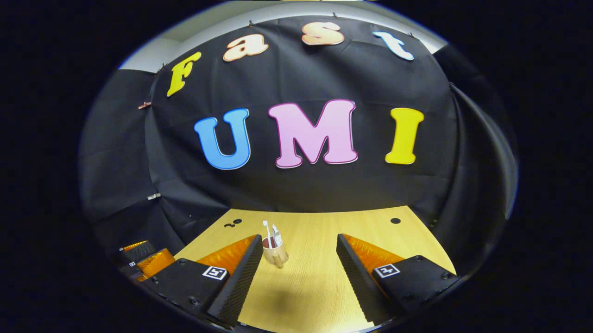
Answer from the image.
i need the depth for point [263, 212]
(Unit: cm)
85.5 cm
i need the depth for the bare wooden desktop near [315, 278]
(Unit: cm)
35.8 cm
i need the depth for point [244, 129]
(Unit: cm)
60.0 cm
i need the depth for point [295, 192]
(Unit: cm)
73.1 cm
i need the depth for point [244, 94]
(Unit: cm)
54.1 cm
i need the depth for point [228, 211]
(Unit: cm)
87.7 cm
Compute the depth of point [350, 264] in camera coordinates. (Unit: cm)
9.4 cm
